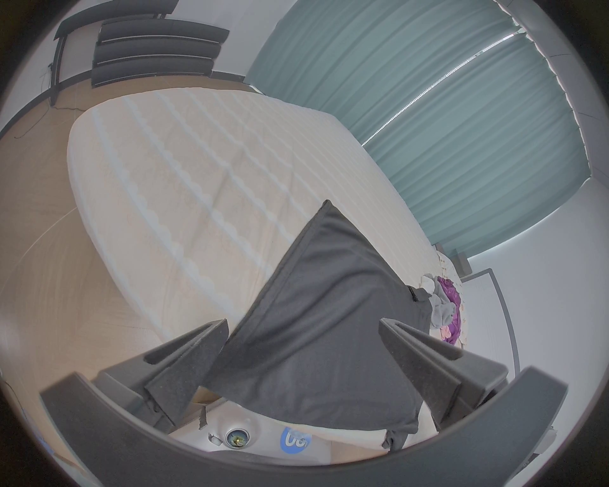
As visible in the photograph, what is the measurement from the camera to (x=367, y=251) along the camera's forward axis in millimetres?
419

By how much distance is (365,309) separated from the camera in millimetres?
322

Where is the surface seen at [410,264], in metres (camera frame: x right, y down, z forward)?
(0.462, 0.093, 0.634)

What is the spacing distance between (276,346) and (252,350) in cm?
3.3

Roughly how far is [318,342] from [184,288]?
199mm

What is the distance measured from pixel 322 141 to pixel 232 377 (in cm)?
76.4

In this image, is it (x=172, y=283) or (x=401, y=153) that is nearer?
(x=172, y=283)

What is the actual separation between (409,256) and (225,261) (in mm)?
754

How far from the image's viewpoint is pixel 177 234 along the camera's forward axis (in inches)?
6.88

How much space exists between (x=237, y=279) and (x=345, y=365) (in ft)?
0.744

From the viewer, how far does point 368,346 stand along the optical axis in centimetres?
28.2

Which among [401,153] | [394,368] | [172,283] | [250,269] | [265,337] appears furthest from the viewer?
[401,153]

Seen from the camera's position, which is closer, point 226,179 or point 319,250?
point 226,179

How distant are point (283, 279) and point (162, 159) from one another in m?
0.272

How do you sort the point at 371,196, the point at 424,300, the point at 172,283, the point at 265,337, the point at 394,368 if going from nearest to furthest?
the point at 172,283 → the point at 265,337 → the point at 394,368 → the point at 424,300 → the point at 371,196

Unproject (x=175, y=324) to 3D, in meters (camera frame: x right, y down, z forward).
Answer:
(-0.143, 0.090, 0.141)

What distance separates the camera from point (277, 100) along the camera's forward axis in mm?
567

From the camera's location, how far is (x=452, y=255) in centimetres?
152.3

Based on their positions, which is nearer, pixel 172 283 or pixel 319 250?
pixel 172 283

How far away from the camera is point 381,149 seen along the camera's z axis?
1289mm

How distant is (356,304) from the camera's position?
0.312 m

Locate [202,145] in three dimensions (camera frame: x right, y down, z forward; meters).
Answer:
(-0.188, -0.181, 0.247)

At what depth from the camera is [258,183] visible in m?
0.295
